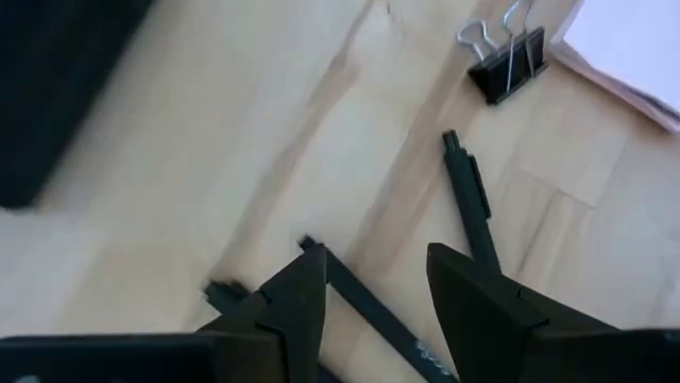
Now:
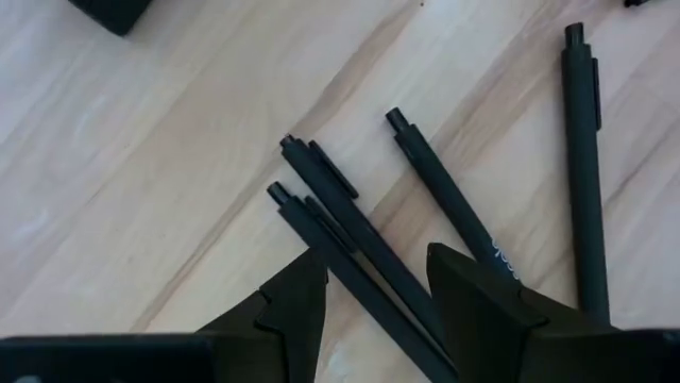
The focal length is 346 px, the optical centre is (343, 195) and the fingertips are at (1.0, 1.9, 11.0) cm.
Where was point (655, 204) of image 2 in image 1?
[551, 274]
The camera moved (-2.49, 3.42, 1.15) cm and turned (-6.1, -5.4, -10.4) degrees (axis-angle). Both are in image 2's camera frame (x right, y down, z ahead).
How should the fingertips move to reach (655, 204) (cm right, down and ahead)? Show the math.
Same point in image 1: (551, 274)
Lens distortion: small
With the camera's turn undone = (551, 274) rotated by (6.1, 5.4, 10.4) degrees = (577, 280)
Shift in x = 577 − 655 = -78 px
Pixels from centre = 577 − 343 = 234 px
Depth = (focal length × move right − pixels from centre × move ahead) ÷ shift = (346 × (-2.49) − 234 × 1.15) ÷ (-78) = (-861.54 − 269.1) ÷ (-78) = -1130.64 ÷ (-78) = 14.5 cm
Right of the camera ≈ 13.3 cm
Down from the camera ≈ 0.4 cm
Offset = (right, down, depth) − fingertips = (13.3, 0.4, 14.5) − (1.0, 1.9, 11.0) = (12.3, -1.5, 3.5) cm
Between the fingers? no
